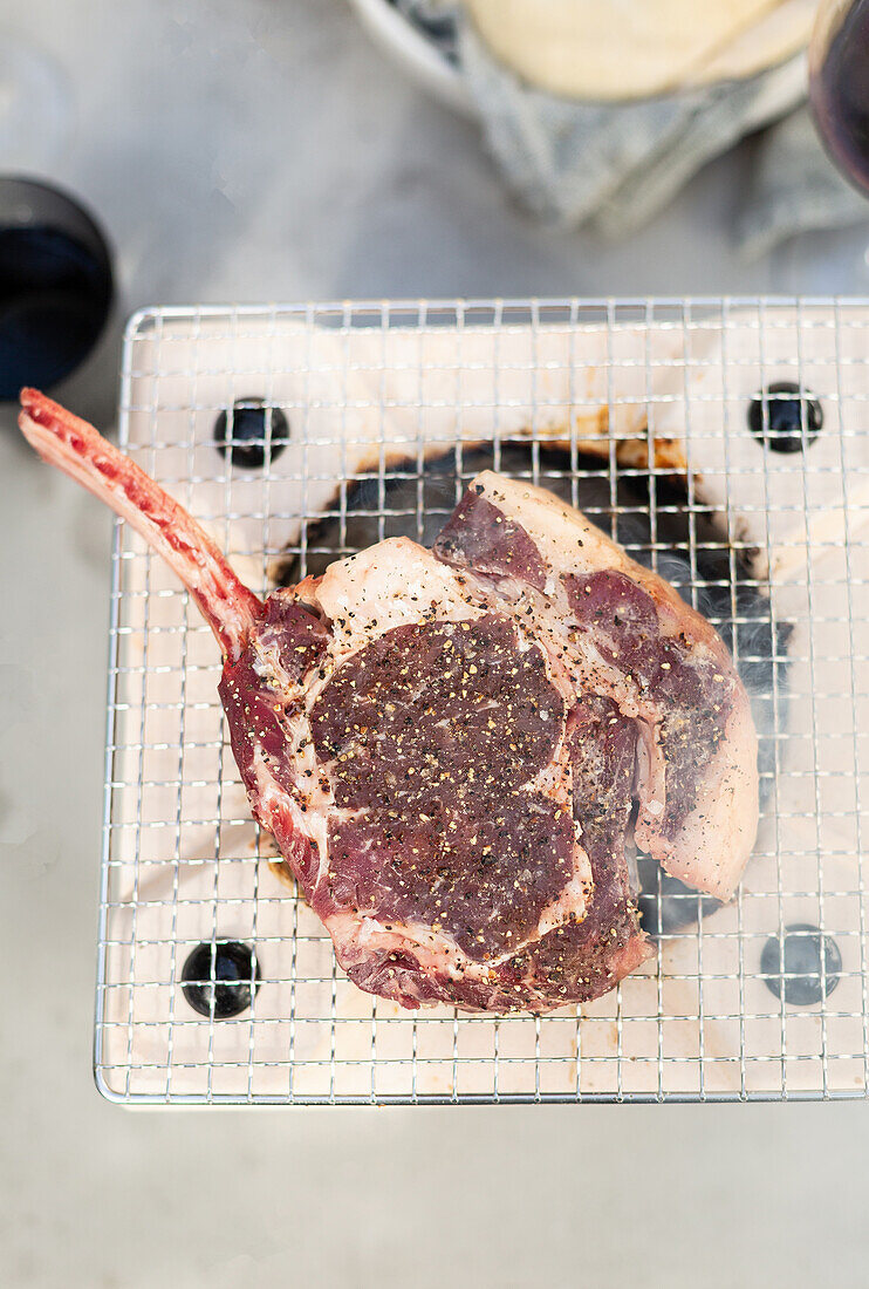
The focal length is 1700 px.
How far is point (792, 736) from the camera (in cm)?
63.2
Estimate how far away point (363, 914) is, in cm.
59.6
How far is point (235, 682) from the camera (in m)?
0.600
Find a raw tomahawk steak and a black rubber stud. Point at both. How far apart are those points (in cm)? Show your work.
Raw tomahawk steak: at (469, 736), depth ≈ 59.0 cm
Black rubber stud: at (801, 964), depth ≈ 63.0 cm
Offset in the image plane ≈ 15.1 cm
Depth offset = 63.0 − 59.0 = 4.0 cm
Total distance = √(offset in the image plane² + depth offset²) = √(15.1² + 4.0²) = 15.6 cm
